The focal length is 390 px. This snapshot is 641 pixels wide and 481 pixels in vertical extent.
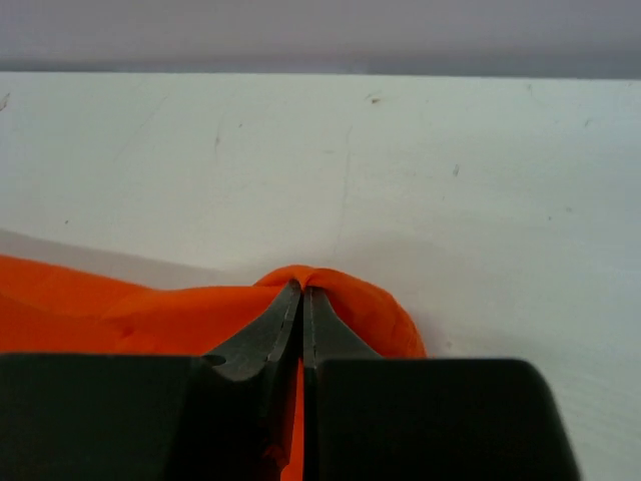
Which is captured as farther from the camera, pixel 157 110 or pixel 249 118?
pixel 157 110

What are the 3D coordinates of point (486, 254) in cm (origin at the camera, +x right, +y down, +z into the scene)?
(9.1, 0.4, 21.4)

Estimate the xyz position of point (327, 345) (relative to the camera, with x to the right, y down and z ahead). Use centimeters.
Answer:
(0.1, 2.1, 8.5)

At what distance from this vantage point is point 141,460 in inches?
1.11

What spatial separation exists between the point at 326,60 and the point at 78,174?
268mm

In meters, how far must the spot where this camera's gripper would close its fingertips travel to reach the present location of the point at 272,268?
0.12

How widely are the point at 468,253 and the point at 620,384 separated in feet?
0.29

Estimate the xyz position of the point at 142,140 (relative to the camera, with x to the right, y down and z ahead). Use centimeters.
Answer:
(-16.5, -9.8, 36.1)

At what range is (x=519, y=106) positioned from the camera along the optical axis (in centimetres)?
23.3

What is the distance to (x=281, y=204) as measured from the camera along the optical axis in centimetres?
27.7

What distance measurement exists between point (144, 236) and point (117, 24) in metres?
0.20

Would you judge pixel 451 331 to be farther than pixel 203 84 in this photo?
No

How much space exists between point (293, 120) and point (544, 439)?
0.959 feet

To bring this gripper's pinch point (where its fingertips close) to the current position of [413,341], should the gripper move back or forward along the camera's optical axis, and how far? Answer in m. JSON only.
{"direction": "forward", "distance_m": 0.054}

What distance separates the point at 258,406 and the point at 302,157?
0.812 ft

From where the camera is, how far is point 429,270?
0.22 m

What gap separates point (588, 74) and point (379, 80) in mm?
127

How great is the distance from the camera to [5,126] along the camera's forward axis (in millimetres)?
477

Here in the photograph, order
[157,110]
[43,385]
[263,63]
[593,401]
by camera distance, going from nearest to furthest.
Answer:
[43,385] < [593,401] < [263,63] < [157,110]

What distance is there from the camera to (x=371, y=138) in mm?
266

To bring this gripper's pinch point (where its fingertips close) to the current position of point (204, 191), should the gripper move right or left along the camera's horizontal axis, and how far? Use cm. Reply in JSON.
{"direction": "left", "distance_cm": 8.6}

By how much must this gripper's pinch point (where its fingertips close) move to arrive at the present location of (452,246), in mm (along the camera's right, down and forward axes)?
(81, -17, 73)

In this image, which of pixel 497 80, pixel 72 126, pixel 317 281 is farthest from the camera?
pixel 72 126

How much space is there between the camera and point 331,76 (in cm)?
29.8

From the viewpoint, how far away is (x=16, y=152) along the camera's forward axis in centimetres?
44.6

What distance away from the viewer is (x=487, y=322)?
20.3 cm

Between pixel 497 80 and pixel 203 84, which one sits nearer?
pixel 497 80
